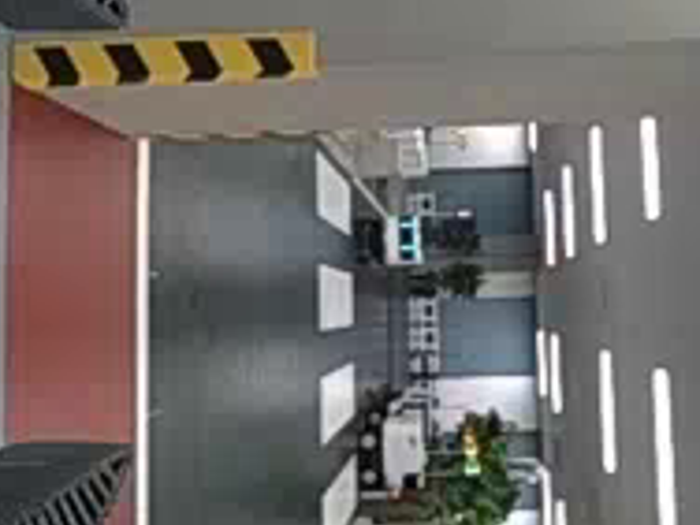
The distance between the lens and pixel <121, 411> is 111.2 inches.
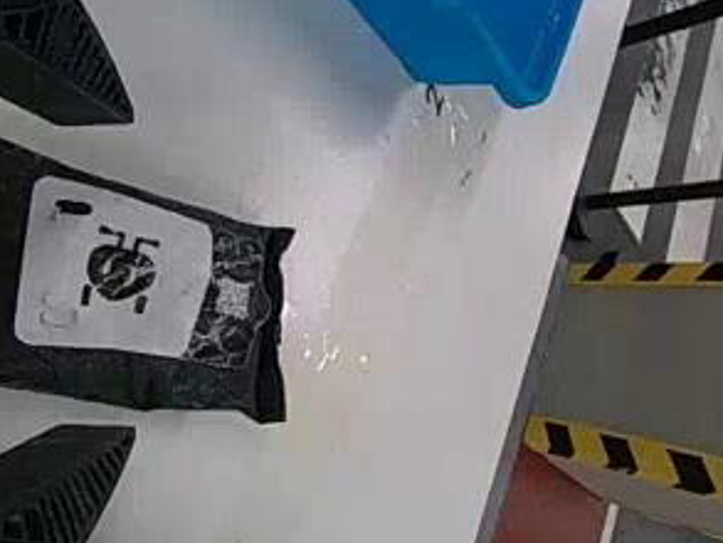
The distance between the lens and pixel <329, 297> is 11.3 inches.
